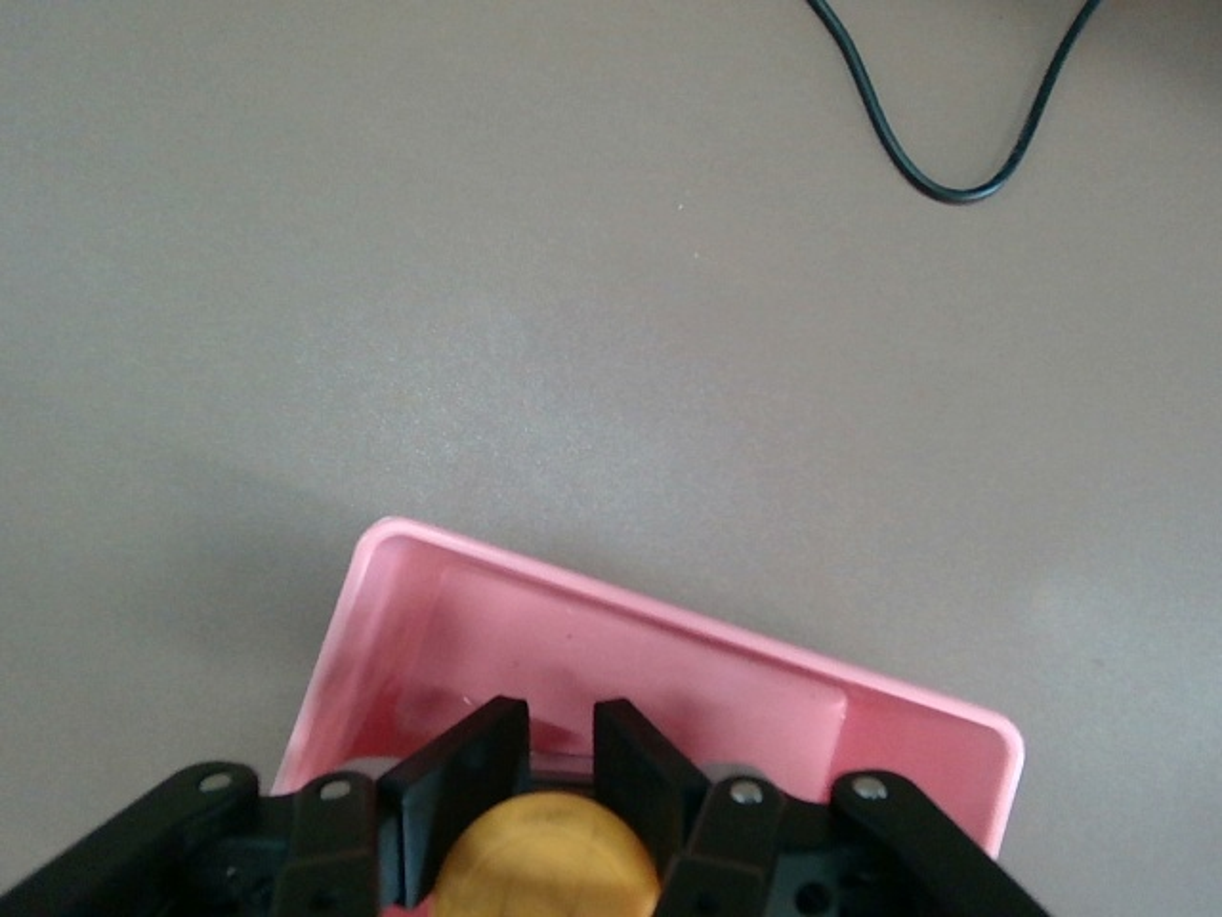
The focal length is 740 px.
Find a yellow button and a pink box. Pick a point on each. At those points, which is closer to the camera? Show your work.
Yellow button: at (548, 862), depth ≈ 11.7 cm
Pink box: at (631, 652), depth ≈ 21.6 cm
Depths: 11.7 < 21.6
Closer to the camera: yellow button
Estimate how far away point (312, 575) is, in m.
0.21
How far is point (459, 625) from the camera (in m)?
0.21
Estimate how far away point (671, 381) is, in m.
0.23
